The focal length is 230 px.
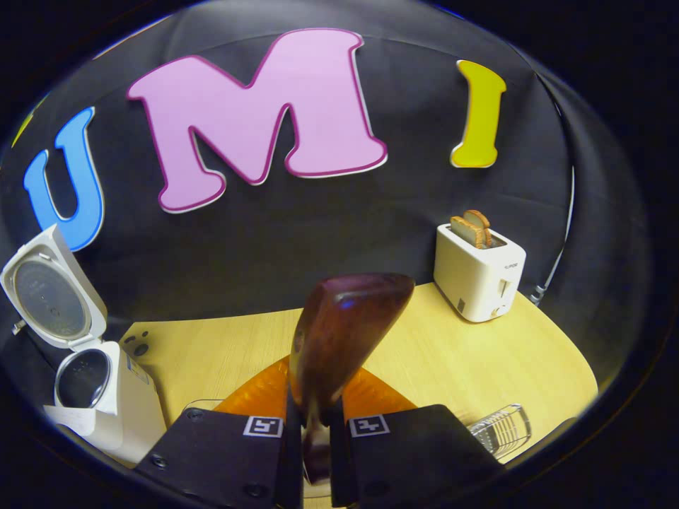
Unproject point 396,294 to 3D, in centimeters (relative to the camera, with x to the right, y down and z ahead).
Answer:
(1.7, 1.3, 6.6)

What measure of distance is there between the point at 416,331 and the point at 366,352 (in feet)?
1.322

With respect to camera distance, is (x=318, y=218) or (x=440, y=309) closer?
(x=318, y=218)

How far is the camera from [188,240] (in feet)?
1.076

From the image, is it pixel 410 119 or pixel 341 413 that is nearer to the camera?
pixel 341 413

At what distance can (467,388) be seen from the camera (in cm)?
26.4

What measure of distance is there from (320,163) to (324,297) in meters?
0.290

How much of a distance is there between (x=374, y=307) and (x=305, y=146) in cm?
29.2

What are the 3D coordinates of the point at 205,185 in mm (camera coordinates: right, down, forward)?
(-189, -116, 273)

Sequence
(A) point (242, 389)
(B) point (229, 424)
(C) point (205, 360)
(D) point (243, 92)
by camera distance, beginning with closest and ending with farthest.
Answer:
(B) point (229, 424)
(A) point (242, 389)
(D) point (243, 92)
(C) point (205, 360)

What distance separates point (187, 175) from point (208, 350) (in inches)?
16.11

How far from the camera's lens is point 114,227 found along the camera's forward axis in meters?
0.254

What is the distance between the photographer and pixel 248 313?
1.624ft

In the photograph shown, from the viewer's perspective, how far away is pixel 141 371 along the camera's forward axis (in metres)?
0.232

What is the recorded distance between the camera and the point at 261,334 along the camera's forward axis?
451 millimetres

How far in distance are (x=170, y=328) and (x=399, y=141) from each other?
72.4 cm

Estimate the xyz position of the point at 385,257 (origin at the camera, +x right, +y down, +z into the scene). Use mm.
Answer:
(96, 7, 472)

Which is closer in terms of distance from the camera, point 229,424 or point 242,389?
point 229,424

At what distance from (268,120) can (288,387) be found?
0.322 metres

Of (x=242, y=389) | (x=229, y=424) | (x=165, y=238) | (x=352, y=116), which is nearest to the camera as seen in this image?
(x=229, y=424)

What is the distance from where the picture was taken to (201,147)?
9.28 inches

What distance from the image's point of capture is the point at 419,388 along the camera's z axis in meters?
0.290

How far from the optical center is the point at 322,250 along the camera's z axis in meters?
0.423
